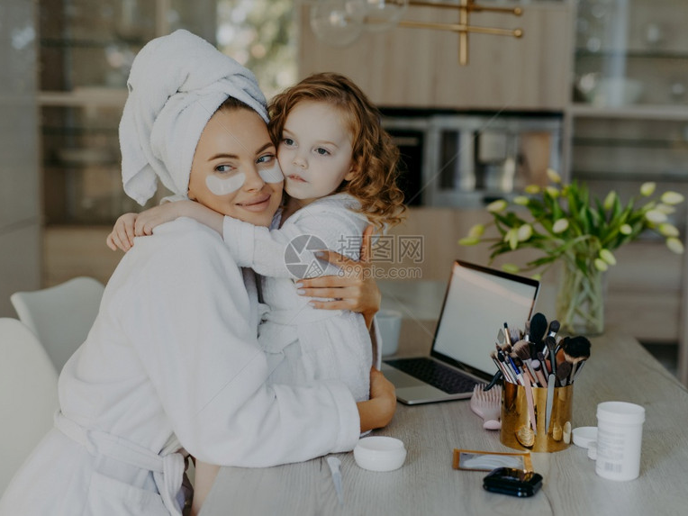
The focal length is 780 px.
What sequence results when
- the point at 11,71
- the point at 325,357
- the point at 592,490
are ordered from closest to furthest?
the point at 592,490, the point at 325,357, the point at 11,71

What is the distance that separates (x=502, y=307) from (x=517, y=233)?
40cm

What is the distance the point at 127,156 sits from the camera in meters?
1.18

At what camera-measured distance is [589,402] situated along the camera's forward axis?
141 centimetres

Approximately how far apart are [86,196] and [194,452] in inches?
112

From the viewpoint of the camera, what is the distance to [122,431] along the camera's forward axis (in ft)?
3.64

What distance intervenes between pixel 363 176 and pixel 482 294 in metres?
0.42

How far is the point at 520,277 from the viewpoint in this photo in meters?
1.42

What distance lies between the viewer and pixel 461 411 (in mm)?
1332

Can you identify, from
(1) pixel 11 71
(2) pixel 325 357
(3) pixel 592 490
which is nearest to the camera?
(3) pixel 592 490

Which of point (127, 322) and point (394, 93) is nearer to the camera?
point (127, 322)

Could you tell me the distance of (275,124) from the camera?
123 cm

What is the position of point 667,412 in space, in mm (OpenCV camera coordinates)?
(567, 271, 1356)

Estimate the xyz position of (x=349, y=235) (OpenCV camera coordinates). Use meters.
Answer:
(0.01, -0.04, 1.23)

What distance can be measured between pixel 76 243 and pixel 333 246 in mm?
2595

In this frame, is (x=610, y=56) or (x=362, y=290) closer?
(x=362, y=290)

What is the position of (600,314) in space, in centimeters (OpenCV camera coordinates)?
(64, 14, 195)

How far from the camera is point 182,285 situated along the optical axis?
103 centimetres

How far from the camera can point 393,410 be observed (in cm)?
121

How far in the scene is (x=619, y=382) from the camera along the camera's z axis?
157 centimetres

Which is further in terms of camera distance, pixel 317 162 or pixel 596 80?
pixel 596 80

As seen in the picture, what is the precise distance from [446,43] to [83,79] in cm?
166

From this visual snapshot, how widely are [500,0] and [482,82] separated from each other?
401 millimetres
